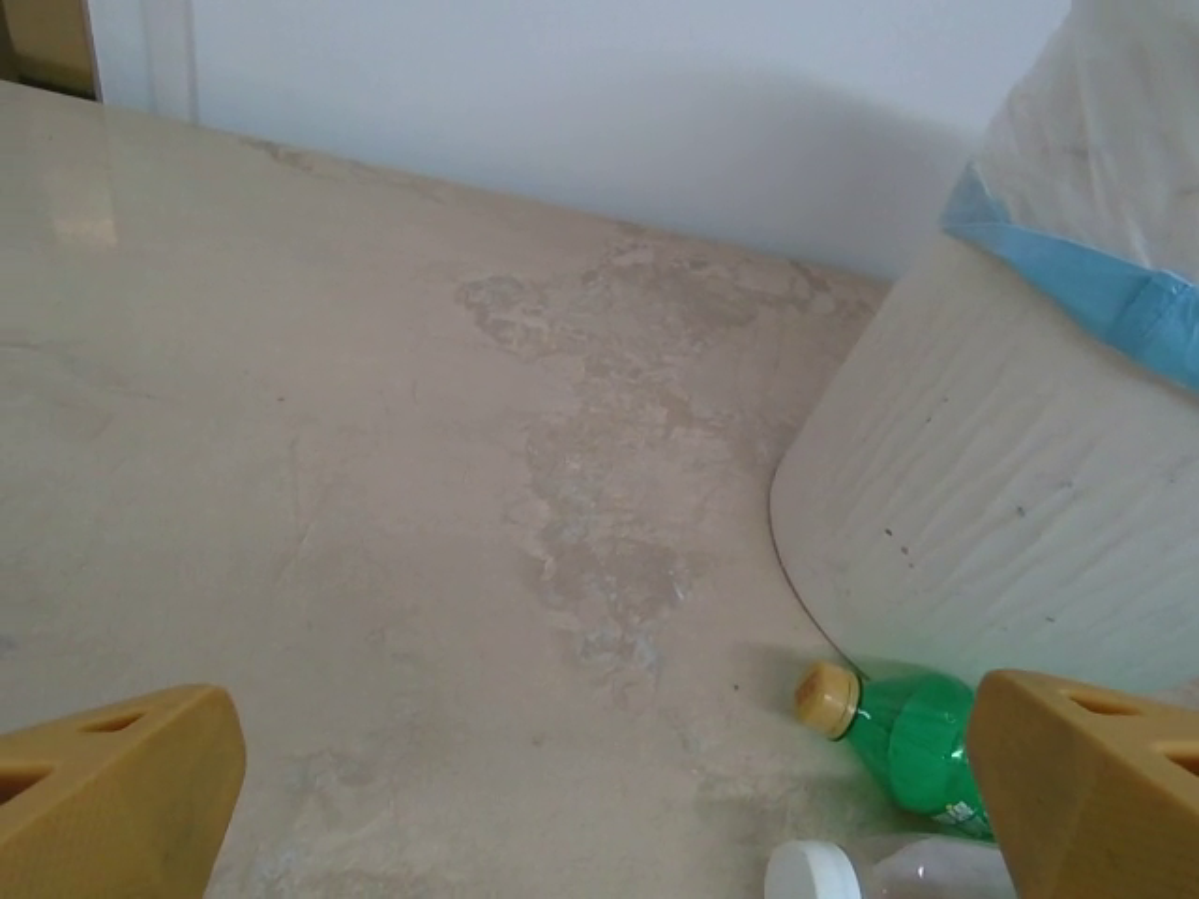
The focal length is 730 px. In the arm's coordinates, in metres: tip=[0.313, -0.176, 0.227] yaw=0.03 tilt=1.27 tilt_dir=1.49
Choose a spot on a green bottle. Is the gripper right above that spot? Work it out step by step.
Green bottle: pixel (909, 727)
Spot straight below the gripper: below the image
Error right in the image ~ 0.200 m
Error up in the image ~ 0.097 m
Image right, in the arm's axes = (cos(yaw), sin(yaw)) = (cos(0.03), sin(0.03)) = (1.000, 0.030)
Image up, in the arm's axes = (-sin(yaw), cos(yaw)) = (-0.030, 1.000)
Move = error right * image right + error up * image up = 0.200 * (1.000, 0.030) + 0.097 * (-0.030, 1.000) = (0.197, 0.103) m
Goal = tip + move = (0.313, -0.176) + (0.197, 0.103) = (0.510, -0.073) m
Length of the move = sqrt(0.197**2 + 0.103**2) = 0.222 m
Lined up (within 0.02 m)? 0.222 >= 0.02, so no
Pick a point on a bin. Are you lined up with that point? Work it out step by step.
Bin: pixel (975, 508)
Spot straight below the gripper: below the image
Error right in the image ~ 0.193 m
Error up in the image ~ 0.154 m
Image right, in the arm's axes = (cos(yaw), sin(yaw)) = (cos(0.03), sin(0.03)) = (1.000, 0.030)
Image up, in the arm's axes = (-sin(yaw), cos(yaw)) = (-0.030, 1.000)
Move = error right * image right + error up * image up = 0.193 * (1.000, 0.030) + 0.154 * (-0.030, 1.000) = (0.188, 0.160) m
Goal = tip + move = (0.313, -0.176) + (0.188, 0.160) = (0.501, -0.016) m
Length of the move = sqrt(0.188**2 + 0.160**2) = 0.247 m
Lined up (within 0.02 m)? 0.247 >= 0.02, so no
